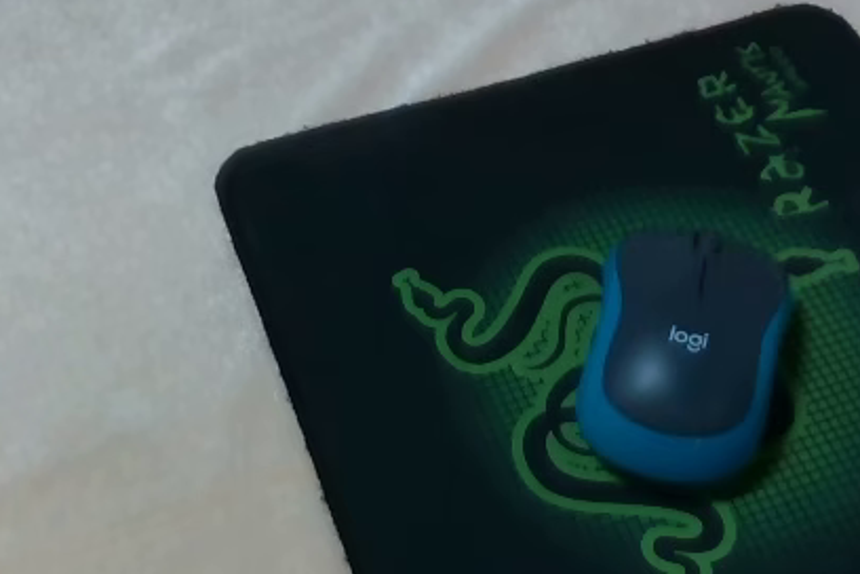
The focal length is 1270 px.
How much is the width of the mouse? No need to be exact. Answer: 5 centimetres
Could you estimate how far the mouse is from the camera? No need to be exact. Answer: 37 centimetres
